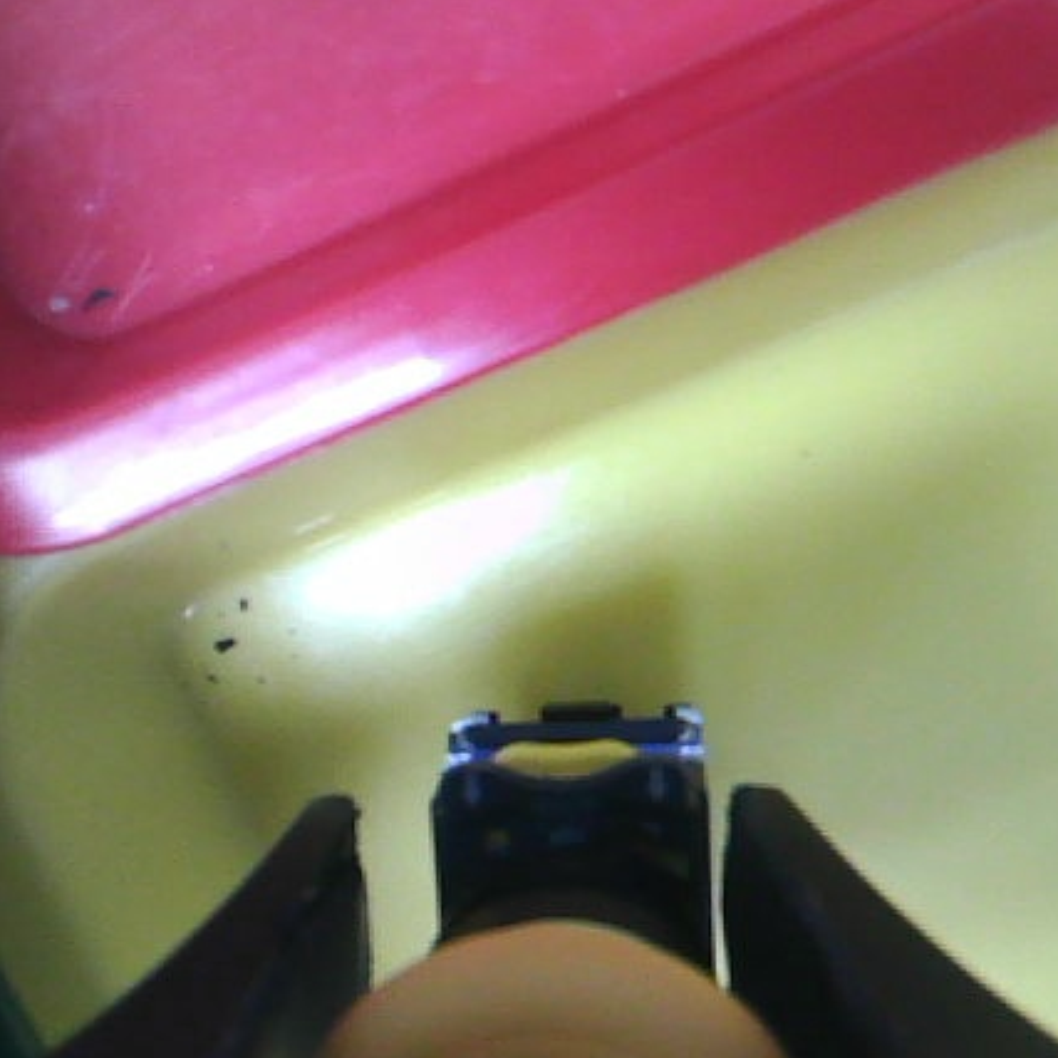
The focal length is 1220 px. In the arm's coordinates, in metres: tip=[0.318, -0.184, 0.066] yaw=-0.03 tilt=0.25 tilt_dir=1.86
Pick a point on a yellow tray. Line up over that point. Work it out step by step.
Yellow tray: at (955, 496)
Spot straight below the gripper: (573, 891)
Gap right in the picture ≈ 0.047 m
Gap up in the picture ≈ 0.032 m
Picture right, in the arm's axes = (cos(yaw), sin(yaw)) = (cos(-0.03), sin(-0.03)) = (1.000, -0.030)
Picture up, in the arm's axes = (-sin(yaw), cos(yaw)) = (0.030, 1.000)
Move = gap right × picture right + gap up × picture up = 0.047 × (1.000, -0.030) + 0.032 × (0.030, 1.000) = (0.048, 0.031) m
New position = tip + move = (0.318, -0.184) + (0.048, 0.031) = (0.366, -0.153) m
Length of the move = √(0.048² + 0.031²) = 0.057 m
Lined up already (within 0.02 m)? 0.057 ≥ 0.02, so no
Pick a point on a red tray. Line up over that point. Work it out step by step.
Red tray: at (355, 201)
Spot straight below the gripper: (573, 891)
Gap right in the picture ≈ -0.028 m
Gap up in the picture ≈ 0.072 m
Picture right, in the arm's axes = (cos(yaw), sin(yaw)) = (cos(-0.03), sin(-0.03)) = (1.000, -0.030)
Picture up, in the arm's axes = (-sin(yaw), cos(yaw)) = (0.030, 1.000)
Move = gap right × picture right + gap up × picture up = -0.028 × (1.000, -0.030) + 0.072 × (0.030, 1.000) = (-0.026, 0.073) m
New position = tip + move = (0.318, -0.184) + (-0.026, 0.073) = (0.292, -0.111) m
Length of the move = √((-0.026)² + 0.073²) = 0.077 m
Lined up already (within 0.02 m)? 0.077 ≥ 0.02, so no
